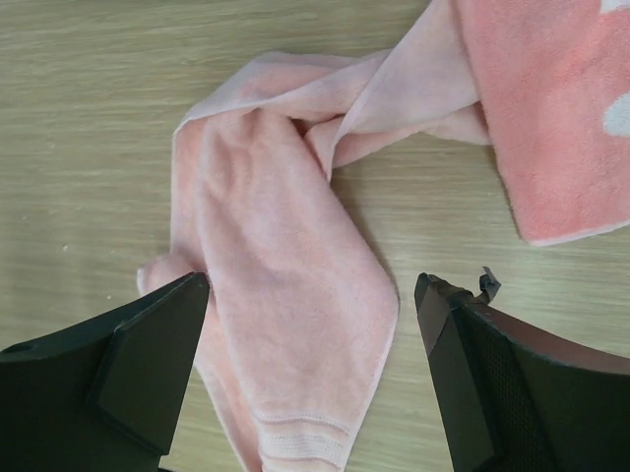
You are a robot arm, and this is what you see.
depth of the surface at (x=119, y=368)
88 millimeters.
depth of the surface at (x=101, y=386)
82 millimeters.
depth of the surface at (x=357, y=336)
357 millimeters.
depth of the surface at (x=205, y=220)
377 millimeters.
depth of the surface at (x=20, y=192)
436 millimeters.
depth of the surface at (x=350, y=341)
361 millimeters.
